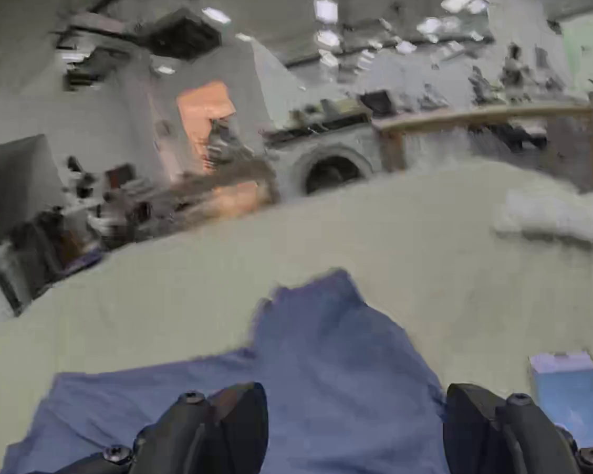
**How far does the camera sit from the spot at pixel column 134, row 85?**
5.54 metres

**between the spot at pixel column 506, row 300 and the spot at pixel column 210, row 98 which is further from camera**
the spot at pixel column 210, row 98

**Compare the spot at pixel column 194, row 128 with the spot at pixel column 516, row 51: which one is closer to the camera?**
the spot at pixel column 516, row 51

